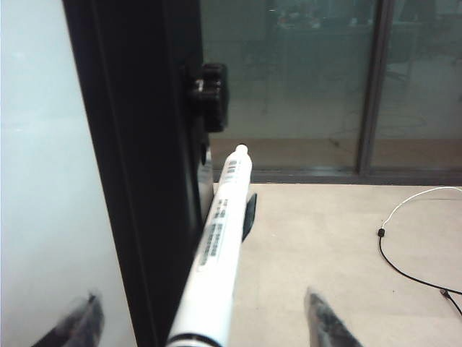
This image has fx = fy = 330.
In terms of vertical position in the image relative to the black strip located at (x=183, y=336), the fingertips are further up.
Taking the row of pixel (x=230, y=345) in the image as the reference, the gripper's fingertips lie above it.
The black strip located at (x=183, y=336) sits 1.6 cm from the gripper's fingertips.
